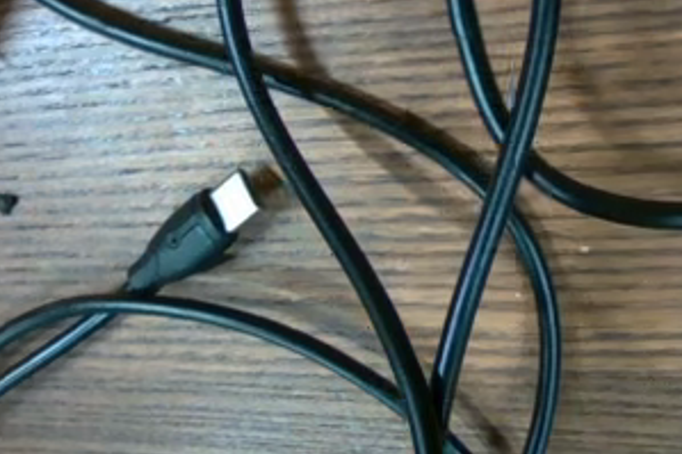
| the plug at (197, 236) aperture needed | 1.1cm |
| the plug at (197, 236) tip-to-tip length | 2.9cm |
